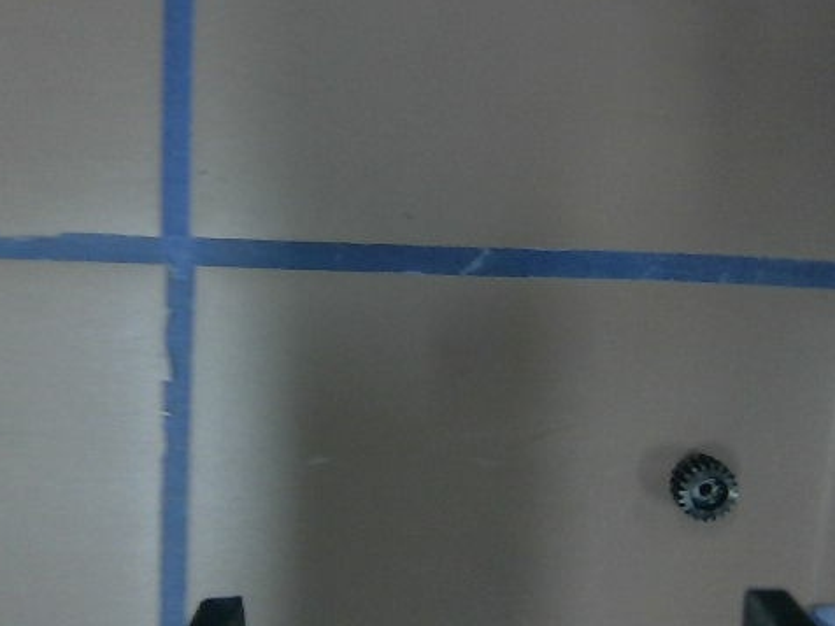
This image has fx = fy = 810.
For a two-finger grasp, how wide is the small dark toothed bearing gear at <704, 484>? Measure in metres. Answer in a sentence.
The estimated width of the small dark toothed bearing gear at <704, 484> is 0.025 m.
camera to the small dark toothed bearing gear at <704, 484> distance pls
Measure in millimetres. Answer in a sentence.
Relative to the camera, the small dark toothed bearing gear at <704, 484> sits at a depth of 295 mm.
